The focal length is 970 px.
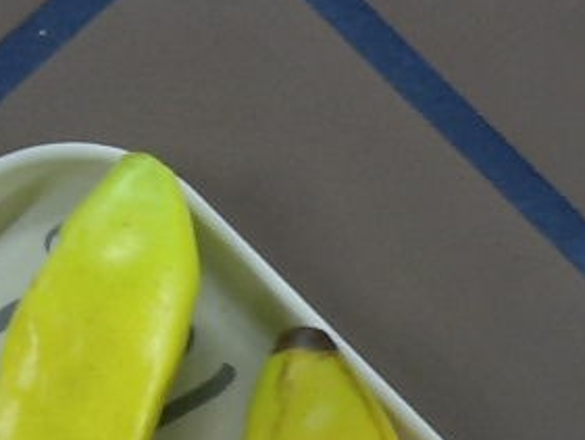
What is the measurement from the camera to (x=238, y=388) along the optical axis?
0.671ft

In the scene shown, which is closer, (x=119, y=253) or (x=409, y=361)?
(x=119, y=253)

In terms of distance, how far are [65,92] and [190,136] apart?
0.029 metres

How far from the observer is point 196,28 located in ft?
0.709

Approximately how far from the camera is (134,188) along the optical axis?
0.184 meters

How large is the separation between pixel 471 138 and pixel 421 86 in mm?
16

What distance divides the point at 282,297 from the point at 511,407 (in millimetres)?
56

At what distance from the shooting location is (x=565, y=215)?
21.6cm

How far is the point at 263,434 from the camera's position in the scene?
179 millimetres

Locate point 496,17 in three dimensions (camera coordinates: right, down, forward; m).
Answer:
(0.047, -0.046, 0.221)

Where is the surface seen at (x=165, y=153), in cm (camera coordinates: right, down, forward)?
(-2.8, -1.5, 21.2)

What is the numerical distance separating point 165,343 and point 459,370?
6.8 centimetres

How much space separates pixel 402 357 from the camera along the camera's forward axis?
0.686 feet

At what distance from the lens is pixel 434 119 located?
0.713 feet

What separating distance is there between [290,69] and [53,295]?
75mm

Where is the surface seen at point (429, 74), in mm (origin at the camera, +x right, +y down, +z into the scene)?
(31, -33, 219)

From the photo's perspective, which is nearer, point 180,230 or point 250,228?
point 180,230

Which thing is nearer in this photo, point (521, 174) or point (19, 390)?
point (19, 390)

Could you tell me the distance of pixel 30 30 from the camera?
21.3cm

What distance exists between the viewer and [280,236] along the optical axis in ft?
0.692

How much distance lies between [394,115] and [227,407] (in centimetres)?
7.4
